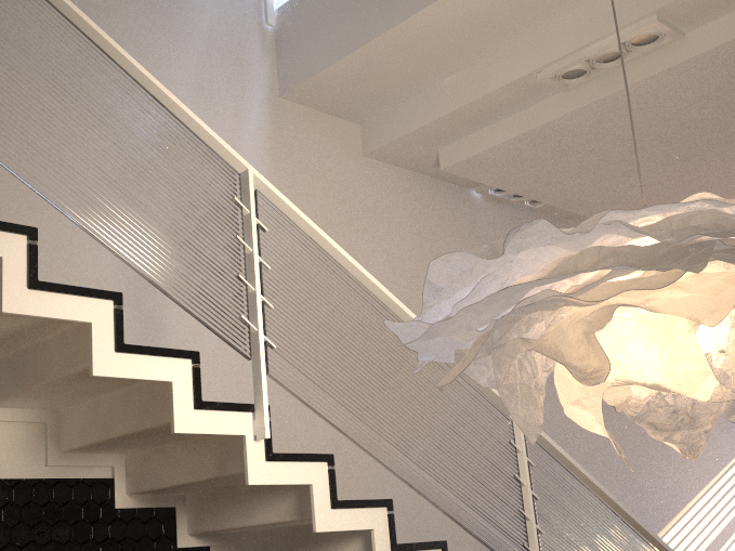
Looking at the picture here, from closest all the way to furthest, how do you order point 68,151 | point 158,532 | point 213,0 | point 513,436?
point 68,151 → point 158,532 → point 513,436 → point 213,0

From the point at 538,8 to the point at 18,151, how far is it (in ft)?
8.77

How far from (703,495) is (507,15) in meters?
4.41

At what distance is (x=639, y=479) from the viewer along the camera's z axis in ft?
22.2

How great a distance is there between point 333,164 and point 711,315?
3694mm

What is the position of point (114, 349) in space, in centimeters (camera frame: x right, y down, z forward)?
(-80, 23, 300)

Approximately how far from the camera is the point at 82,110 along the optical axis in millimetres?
3091

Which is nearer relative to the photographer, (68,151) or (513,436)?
(68,151)

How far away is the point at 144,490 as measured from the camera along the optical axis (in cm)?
377

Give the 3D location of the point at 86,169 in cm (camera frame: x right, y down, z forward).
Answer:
(-90, -34, 304)

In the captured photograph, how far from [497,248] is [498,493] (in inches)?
101

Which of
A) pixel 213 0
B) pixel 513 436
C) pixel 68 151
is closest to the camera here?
pixel 68 151

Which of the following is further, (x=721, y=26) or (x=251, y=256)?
(x=721, y=26)

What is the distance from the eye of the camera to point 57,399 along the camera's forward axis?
139 inches

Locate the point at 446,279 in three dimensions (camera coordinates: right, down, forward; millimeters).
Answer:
(157, 9, 1920)

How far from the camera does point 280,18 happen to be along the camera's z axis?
5.26 m

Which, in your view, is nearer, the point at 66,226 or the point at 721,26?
the point at 66,226

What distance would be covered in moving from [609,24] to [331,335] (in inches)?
80.5

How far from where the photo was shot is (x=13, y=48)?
297cm

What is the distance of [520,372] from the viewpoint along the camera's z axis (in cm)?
211

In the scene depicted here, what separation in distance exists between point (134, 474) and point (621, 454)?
243 cm

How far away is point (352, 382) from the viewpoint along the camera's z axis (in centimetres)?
364

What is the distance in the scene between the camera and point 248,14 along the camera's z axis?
204 inches
